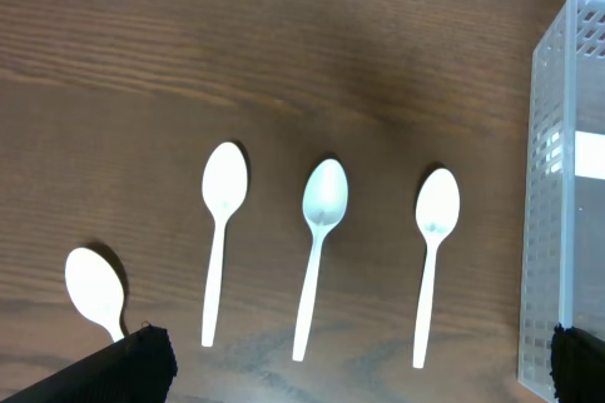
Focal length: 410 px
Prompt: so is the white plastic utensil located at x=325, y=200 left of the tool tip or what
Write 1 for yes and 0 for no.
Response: 1

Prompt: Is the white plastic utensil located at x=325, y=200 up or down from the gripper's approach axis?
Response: down

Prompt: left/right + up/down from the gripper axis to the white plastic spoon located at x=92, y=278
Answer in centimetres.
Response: left: 21.1cm and down: 12.1cm

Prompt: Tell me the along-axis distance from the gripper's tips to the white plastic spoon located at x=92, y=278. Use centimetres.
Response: around 19.1cm

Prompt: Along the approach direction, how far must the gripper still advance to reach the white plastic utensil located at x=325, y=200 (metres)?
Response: around 0.241m

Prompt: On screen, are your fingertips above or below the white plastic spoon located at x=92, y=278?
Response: below

